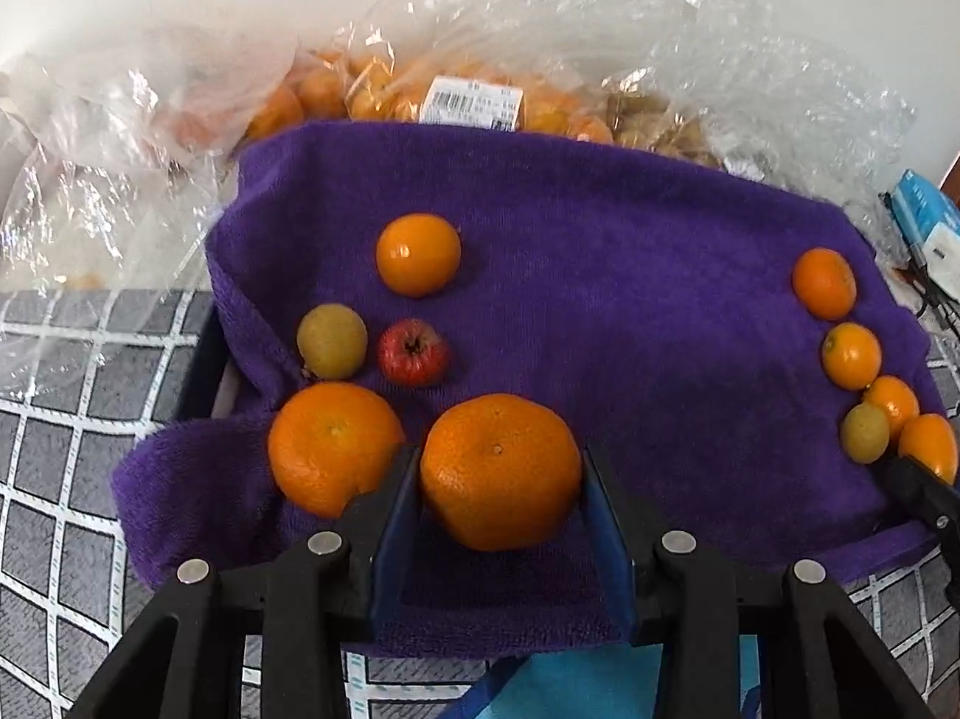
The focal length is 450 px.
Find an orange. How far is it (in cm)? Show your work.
Position in the image: (501, 460)
Opposite edges: (420, 472), (581, 472)
Size in the image = 581 − 420 = 161 px
Physical size ≈ 4.0 cm
Distance from the camera = focal length × physical size / size in the image = 450 × 4.0 / 161 = 11.2 cm
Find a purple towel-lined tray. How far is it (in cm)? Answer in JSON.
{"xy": [619, 290], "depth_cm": 19.6}
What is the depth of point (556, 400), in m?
0.16
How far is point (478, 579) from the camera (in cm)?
12.1
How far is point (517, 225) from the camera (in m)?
0.21
